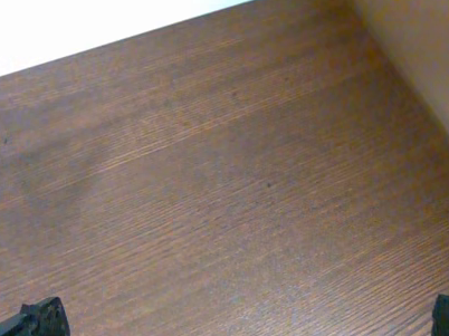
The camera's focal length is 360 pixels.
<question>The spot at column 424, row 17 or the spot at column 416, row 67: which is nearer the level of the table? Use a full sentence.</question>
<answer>Of the spot at column 424, row 17 and the spot at column 416, row 67, the spot at column 416, row 67 is lower.</answer>
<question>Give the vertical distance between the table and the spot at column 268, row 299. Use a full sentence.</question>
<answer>Relative to the table, the height of the spot at column 268, row 299 is 0 millimeters.</answer>
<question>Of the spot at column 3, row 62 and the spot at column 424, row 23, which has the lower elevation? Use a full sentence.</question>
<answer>Of the spot at column 3, row 62 and the spot at column 424, row 23, the spot at column 3, row 62 is lower.</answer>
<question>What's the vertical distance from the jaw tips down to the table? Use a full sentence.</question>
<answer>The tool tip's height over the table is 234 millimeters.</answer>
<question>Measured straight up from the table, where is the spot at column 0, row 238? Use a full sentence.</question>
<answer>The spot at column 0, row 238 is 0 millimeters above the table.</answer>
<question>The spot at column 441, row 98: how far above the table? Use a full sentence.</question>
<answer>Measured up from the table, the spot at column 441, row 98 is at 20 millimeters.</answer>
